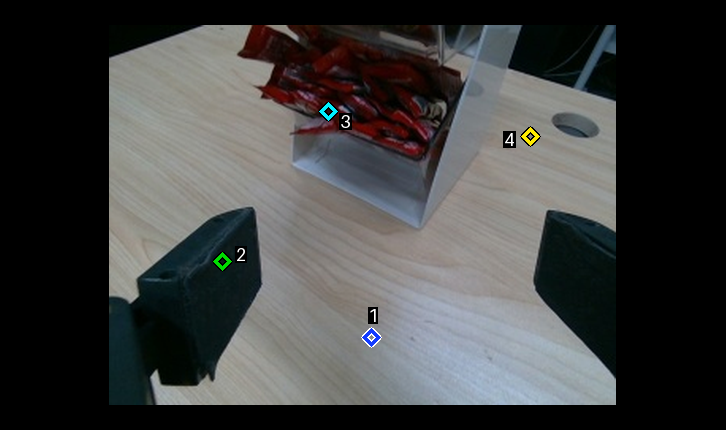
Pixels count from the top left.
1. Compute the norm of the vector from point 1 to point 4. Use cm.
roughly 27.4 centimeters
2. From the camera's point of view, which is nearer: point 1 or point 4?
point 1
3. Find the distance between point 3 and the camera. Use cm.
roughly 21.8 centimeters
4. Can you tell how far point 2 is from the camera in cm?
roughly 7.5 centimeters
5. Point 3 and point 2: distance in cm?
roughly 16.2 centimeters
